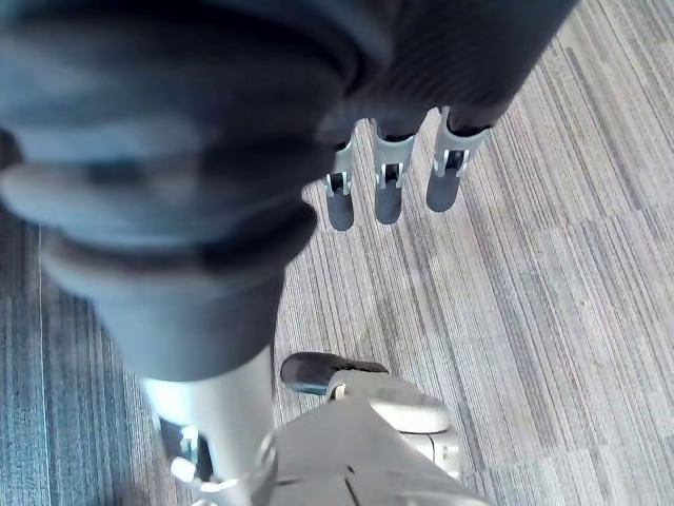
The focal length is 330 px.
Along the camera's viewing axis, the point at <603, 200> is 0.599 metres out.
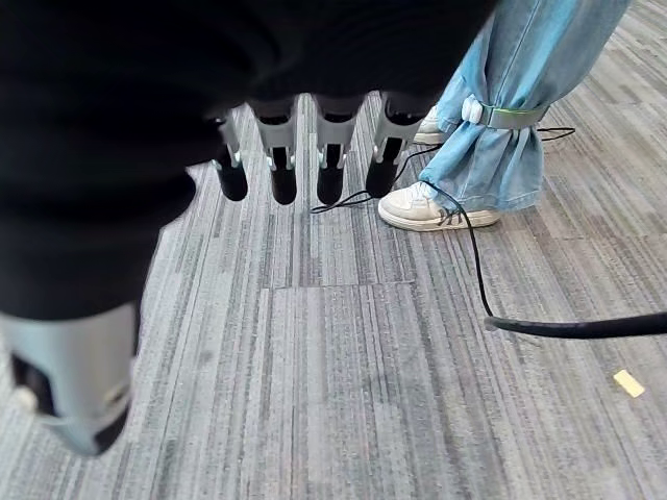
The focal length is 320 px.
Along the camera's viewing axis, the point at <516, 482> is 0.442 metres out.
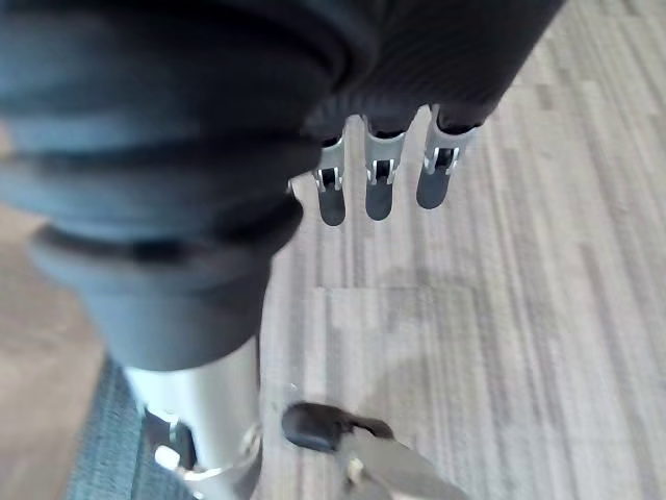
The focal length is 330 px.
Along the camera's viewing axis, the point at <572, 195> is 0.642 metres out.
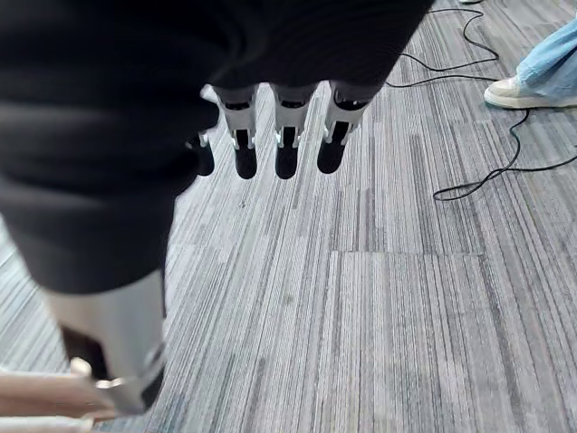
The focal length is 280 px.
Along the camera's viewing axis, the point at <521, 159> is 0.767 metres out.
